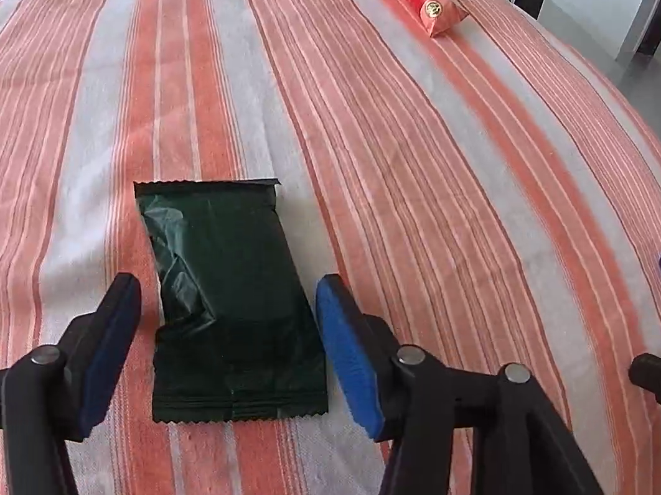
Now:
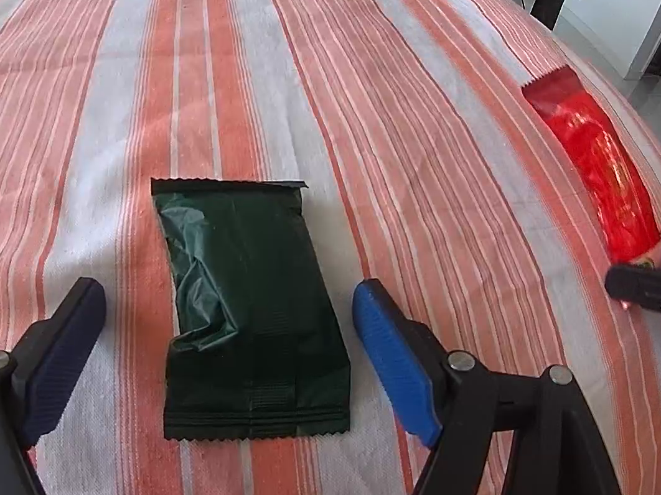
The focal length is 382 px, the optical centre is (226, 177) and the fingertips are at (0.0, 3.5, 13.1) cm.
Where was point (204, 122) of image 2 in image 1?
[184, 127]
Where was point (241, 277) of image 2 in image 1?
[218, 270]
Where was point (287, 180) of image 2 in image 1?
[261, 178]
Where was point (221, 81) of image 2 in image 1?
[200, 87]
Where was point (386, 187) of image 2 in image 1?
[359, 181]
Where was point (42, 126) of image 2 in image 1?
[33, 139]
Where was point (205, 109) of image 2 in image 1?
[185, 116]
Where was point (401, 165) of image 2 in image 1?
[374, 159]
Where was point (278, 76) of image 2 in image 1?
[255, 80]
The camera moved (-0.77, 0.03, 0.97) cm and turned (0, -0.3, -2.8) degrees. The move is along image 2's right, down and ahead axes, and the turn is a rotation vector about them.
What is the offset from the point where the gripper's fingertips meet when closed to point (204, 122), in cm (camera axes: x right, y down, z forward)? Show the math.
In image 1: (184, 127)
Lens distortion: small
Without the rotation = (184, 127) rotated by (0, 0.3, 2.8) degrees = (189, 125)
Shift in x = 189 − 204 = -15 px
Pixels from centre = 189 − 226 = -37 px
Depth = (focal length × move right − pixels from centre × move ahead) ÷ shift = (382 × (-0.77) − (-37) × 0.97) ÷ (-15) = (-294.14 − (-35.89)) ÷ (-15) = -258.25 ÷ (-15) = 17.2 cm
Right of the camera = (x − centre x) × depth ÷ focal length = (204 − 226) × 17.2 ÷ 382 = -1.0 cm
Down from the camera = (y − centre y) × depth ÷ focal length = (122 − 177) × 17.2 ÷ 382 = -2.5 cm
Offset = (right, down, depth) − fingertips = (-1.0, -2.5, 17.2) − (0.0, 3.5, 13.1) = (-1.0, -6.0, 4.1) cm
Between the fingers? no
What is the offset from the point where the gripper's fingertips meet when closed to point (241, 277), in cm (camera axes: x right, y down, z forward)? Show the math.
In image 1: (218, 270)
Lens distortion: small
Without the rotation = (218, 270) rotated by (0, 0.3, 2.8) degrees = (215, 270)
Shift in x = 215 − 241 = -26 px
Pixels from centre = 215 − 226 = -11 px
Depth = (focal length × move right − pixels from centre × move ahead) ÷ shift = (382 × (-0.77) − (-11) × 0.97) ÷ (-26) = (-294.14 − (-10.67)) ÷ (-26) = -283.47 ÷ (-26) = 10.9 cm
Right of the camera = (x − centre x) × depth ÷ focal length = (241 − 226) × 10.9 ÷ 382 = 0.4 cm
Down from the camera = (y − centre y) × depth ÷ focal length = (277 − 177) × 10.9 ÷ 382 = 2.9 cm
Offset = (right, down, depth) − fingertips = (0.4, 2.9, 10.9) − (0.0, 3.5, 13.1) = (0.4, -0.6, -2.2) cm
Between the fingers? maybe
